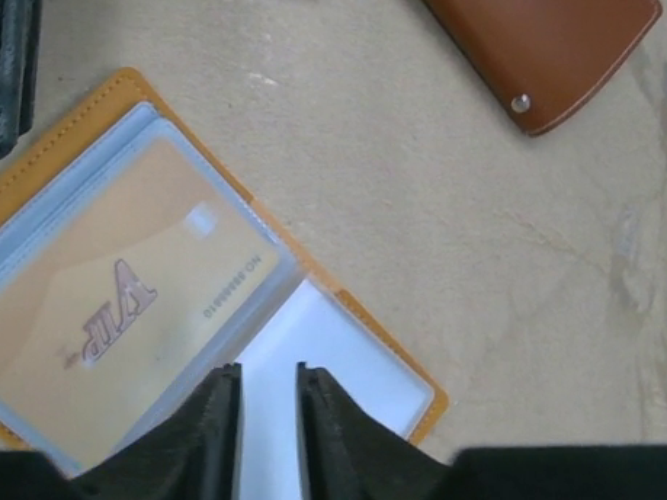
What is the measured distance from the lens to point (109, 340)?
0.179 metres

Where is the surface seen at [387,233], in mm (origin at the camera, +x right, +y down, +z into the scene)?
(19, -6, 229)

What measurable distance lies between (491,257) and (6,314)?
172mm

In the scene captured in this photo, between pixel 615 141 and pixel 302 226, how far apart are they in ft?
0.485

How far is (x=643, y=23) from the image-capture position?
25.6 centimetres

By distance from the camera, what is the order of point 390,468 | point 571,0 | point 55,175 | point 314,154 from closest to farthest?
1. point 390,468
2. point 55,175
3. point 314,154
4. point 571,0

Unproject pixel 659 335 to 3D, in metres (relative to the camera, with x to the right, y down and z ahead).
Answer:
(0.140, 0.037, 0.286)

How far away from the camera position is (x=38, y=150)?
17.4 cm

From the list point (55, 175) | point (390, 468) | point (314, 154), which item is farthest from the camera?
point (314, 154)

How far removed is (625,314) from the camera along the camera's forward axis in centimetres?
27.7

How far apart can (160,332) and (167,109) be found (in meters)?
0.069

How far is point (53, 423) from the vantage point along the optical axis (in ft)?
0.564

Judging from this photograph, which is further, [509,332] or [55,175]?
[509,332]

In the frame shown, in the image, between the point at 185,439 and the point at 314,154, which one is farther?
the point at 314,154

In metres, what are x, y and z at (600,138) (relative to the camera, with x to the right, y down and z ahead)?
(0.111, -0.047, 0.273)

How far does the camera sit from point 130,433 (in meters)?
0.182

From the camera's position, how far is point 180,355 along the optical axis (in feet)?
0.617

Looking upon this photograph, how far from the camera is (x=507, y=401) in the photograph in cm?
25.1

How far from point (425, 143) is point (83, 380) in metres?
0.144

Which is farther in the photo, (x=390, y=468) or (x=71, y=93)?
(x=71, y=93)

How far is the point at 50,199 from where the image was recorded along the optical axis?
0.569 feet

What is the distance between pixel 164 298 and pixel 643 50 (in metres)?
0.233

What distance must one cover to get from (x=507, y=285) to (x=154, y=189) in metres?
0.141
